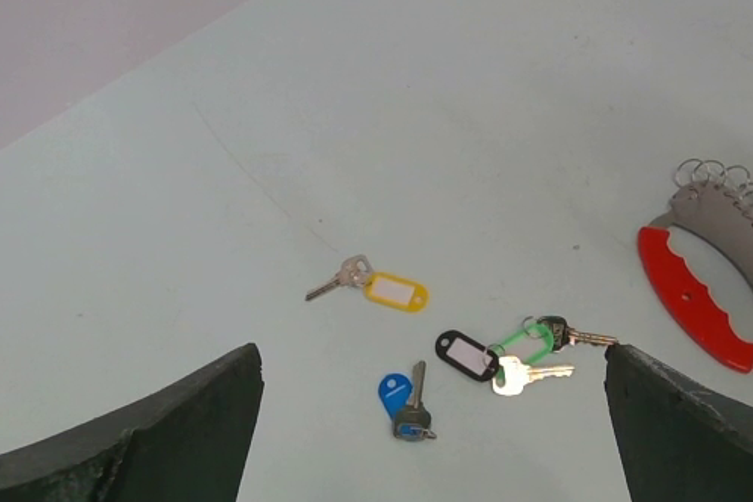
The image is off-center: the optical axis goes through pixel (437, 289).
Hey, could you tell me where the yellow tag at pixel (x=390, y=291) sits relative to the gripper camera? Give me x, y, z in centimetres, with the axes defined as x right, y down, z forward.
(-3.3, 0.2, 42.2)
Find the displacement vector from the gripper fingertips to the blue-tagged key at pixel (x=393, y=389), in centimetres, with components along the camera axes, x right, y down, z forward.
(-2.7, 4.8, 23.7)
